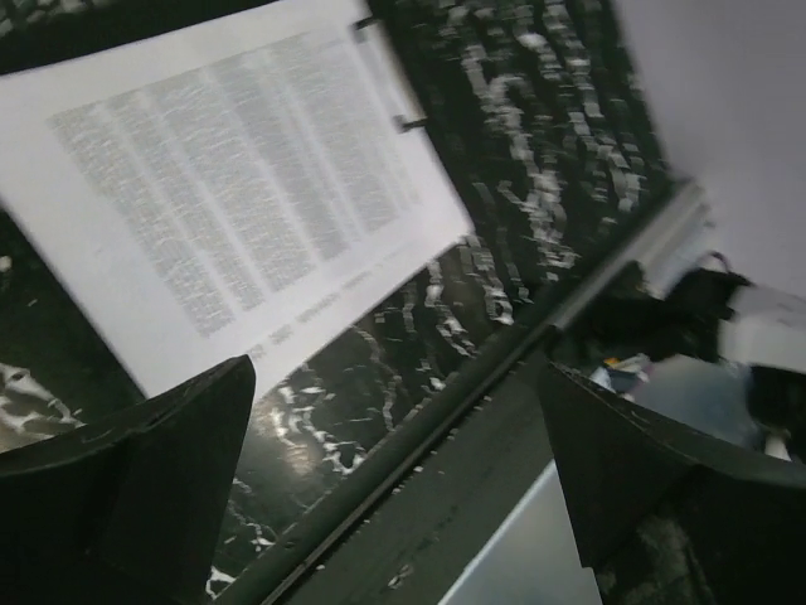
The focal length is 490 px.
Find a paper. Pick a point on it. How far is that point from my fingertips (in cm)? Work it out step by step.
Where the fingertips would meet: pixel (398, 371), depth ≈ 14.9 cm
Paper: pixel (214, 179), depth ≈ 34.3 cm
Forward = object depth − fingertip depth = 34.3 − 14.9 = 19.4 cm
Right of the fingertips ≈ -13.1 cm
Down from the fingertips ≈ -10.9 cm
Distance = √(forward² + right² + down²) = √(19.4² + (-13.1)² + (-10.9)²) = 25.8 cm
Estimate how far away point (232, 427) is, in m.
0.128
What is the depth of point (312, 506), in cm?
38.6
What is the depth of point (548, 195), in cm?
53.9
